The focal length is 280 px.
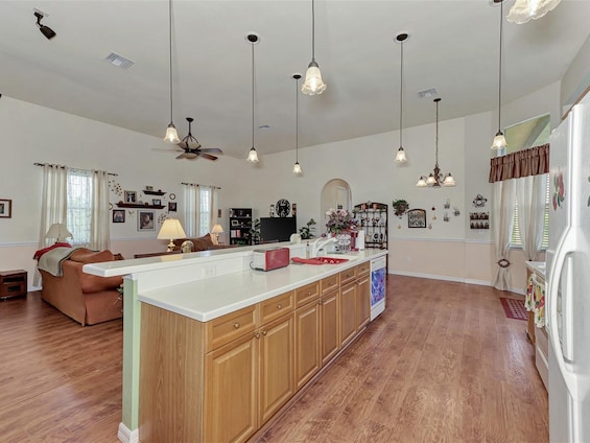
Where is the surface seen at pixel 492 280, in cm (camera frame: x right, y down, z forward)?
(395, 118, 567)

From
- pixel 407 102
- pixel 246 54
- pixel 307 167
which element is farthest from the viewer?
pixel 307 167

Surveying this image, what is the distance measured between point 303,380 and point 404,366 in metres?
1.13

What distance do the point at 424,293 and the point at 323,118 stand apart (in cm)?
403

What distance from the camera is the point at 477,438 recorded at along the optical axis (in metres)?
1.82

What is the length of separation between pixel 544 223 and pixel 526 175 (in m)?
0.85

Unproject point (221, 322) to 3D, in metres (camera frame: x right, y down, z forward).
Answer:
(-0.39, 0.53, 1.48)

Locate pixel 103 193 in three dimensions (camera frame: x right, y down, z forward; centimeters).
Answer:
(-421, -61, 613)

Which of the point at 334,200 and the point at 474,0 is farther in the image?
the point at 334,200

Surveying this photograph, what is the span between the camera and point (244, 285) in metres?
1.95

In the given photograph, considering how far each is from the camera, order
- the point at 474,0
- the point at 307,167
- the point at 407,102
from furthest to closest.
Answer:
the point at 307,167 → the point at 407,102 → the point at 474,0

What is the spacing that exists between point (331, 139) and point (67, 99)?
570cm

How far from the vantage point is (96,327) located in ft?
11.5

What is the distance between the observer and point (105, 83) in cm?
433

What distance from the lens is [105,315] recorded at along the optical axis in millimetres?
3681

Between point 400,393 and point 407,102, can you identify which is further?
point 407,102

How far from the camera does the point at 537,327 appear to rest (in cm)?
250

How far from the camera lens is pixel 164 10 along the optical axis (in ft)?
9.25

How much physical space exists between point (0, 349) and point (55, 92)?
4044 millimetres

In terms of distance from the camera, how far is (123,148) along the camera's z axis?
658 centimetres

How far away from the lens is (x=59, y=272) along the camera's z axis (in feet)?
12.7

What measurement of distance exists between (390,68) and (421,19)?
971mm

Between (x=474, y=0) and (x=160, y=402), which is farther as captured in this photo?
(x=474, y=0)
